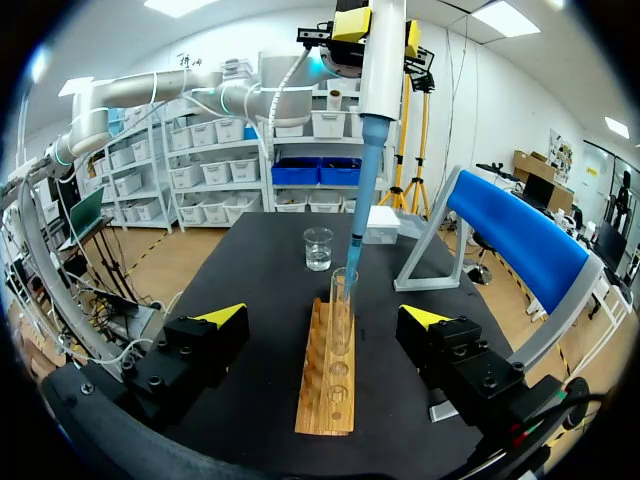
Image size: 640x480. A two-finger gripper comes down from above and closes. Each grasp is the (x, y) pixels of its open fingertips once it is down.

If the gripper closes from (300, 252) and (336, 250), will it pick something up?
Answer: Yes

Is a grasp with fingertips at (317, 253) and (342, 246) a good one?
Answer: No

